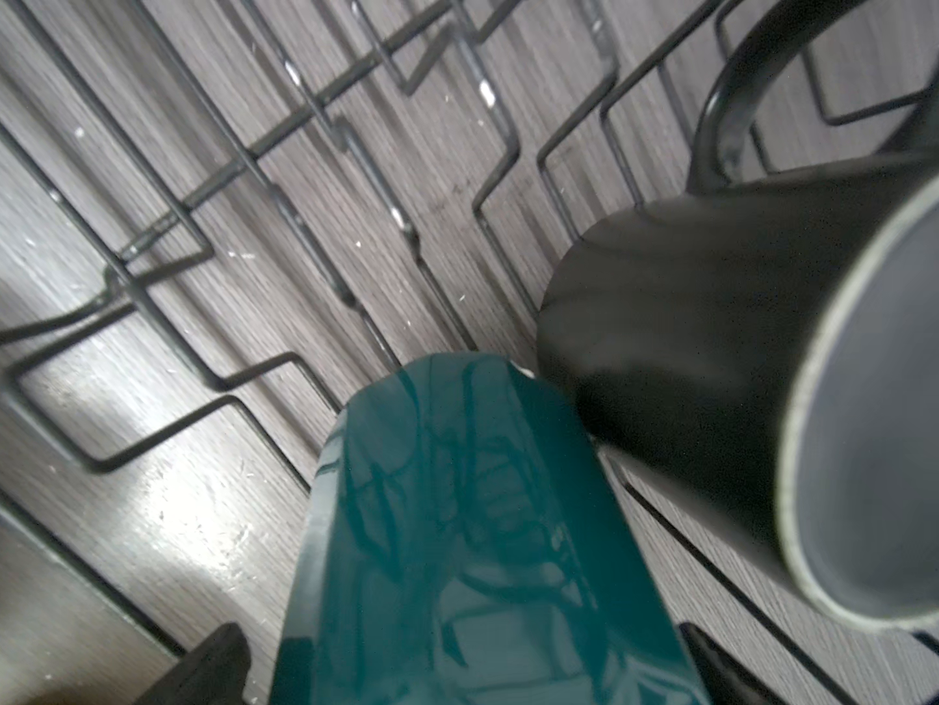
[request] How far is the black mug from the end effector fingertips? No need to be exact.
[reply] Estimated at 8 cm.
